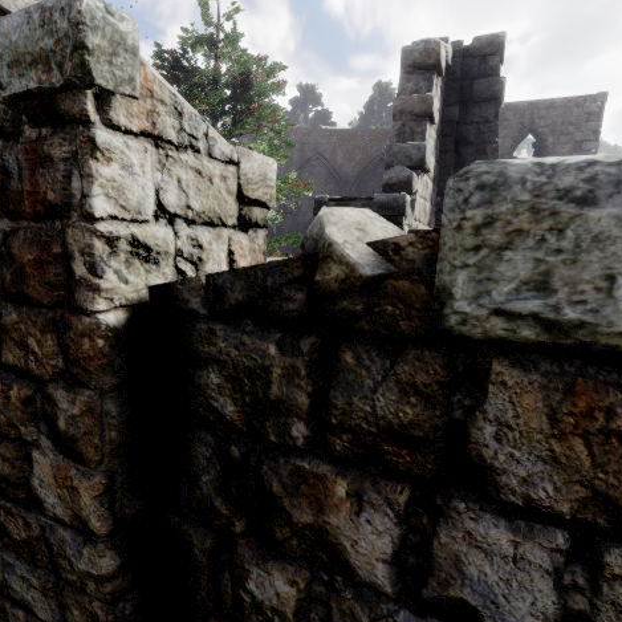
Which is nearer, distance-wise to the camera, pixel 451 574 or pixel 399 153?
pixel 451 574

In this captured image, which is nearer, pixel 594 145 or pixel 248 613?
pixel 248 613

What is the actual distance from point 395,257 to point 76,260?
1.17 m

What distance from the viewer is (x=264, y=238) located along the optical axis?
2.65 meters

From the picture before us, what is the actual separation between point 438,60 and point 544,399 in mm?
9021

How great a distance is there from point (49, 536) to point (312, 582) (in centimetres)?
125

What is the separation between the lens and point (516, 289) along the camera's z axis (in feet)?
3.86

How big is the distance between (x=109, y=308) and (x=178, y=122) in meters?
0.88

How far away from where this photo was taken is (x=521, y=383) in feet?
4.14

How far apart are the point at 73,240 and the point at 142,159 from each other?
0.43m

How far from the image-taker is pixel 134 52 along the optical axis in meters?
1.63

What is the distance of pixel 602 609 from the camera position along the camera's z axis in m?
1.23

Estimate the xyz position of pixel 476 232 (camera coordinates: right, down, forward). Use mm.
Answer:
(445, -208, 1195)

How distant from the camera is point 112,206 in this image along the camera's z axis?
1.59 m

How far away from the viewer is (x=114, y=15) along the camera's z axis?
60.3 inches

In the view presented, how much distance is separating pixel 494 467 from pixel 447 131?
1045 centimetres

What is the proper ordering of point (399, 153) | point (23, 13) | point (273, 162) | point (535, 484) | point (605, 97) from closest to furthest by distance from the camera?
point (535, 484)
point (23, 13)
point (273, 162)
point (399, 153)
point (605, 97)

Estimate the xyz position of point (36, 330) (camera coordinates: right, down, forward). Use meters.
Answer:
(-1.16, 0.09, 1.71)

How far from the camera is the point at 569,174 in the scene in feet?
3.60

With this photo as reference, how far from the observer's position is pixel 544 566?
1285mm

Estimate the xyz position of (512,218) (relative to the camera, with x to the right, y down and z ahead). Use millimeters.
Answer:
(521, -238, 1156)

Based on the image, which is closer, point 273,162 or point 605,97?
point 273,162

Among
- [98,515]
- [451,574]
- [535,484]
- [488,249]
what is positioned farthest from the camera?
[98,515]
